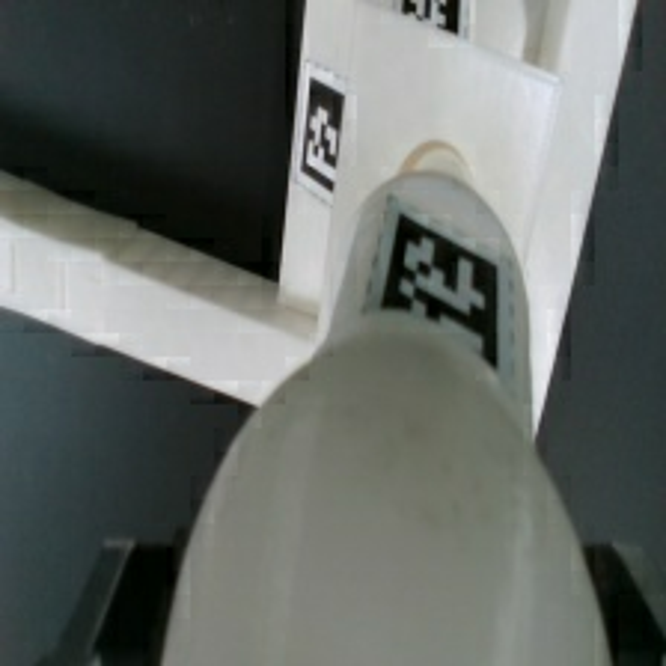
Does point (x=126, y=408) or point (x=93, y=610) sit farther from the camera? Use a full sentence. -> In this photo, of point (x=126, y=408) and point (x=93, y=610), the more distant one is point (x=126, y=408).
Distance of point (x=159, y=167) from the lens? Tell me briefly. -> Point (x=159, y=167) is at a depth of 201 mm.
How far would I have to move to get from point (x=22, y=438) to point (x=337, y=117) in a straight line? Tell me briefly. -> Going straight from point (x=22, y=438) to point (x=337, y=117) covers 183 mm.
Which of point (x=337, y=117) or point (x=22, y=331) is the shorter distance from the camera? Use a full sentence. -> When point (x=337, y=117) and point (x=22, y=331) are compared by distance to the camera, the closer is point (x=337, y=117).
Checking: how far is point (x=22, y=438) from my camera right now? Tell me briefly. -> Point (x=22, y=438) has a depth from the camera of 234 mm.
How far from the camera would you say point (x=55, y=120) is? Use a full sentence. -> In this image, the depth of point (x=55, y=120) is roughly 201 mm.
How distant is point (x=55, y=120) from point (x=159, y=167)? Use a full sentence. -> The direct distance between point (x=159, y=167) and point (x=55, y=120) works out to 46 mm.
